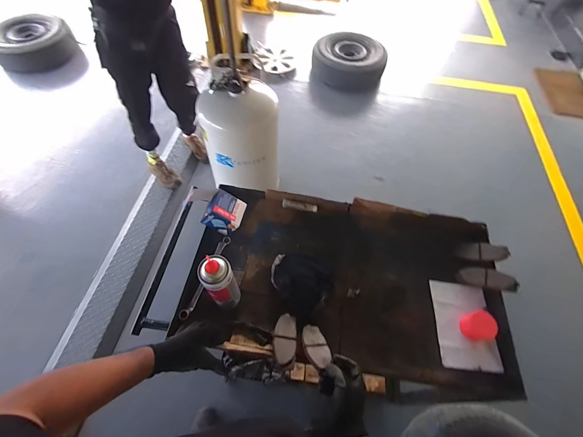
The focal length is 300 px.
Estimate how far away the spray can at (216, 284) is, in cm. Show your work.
Edges: (207, 255), (228, 308)
Physical span ≈ 12.7 cm
Span in pixels = sqrt((228 - 207)^2 + (308 - 255)^2) = 57 px
Distance from the camera = focal length * physical span / span in pixels = 300 * 12.7 / 57 = 66.8 cm
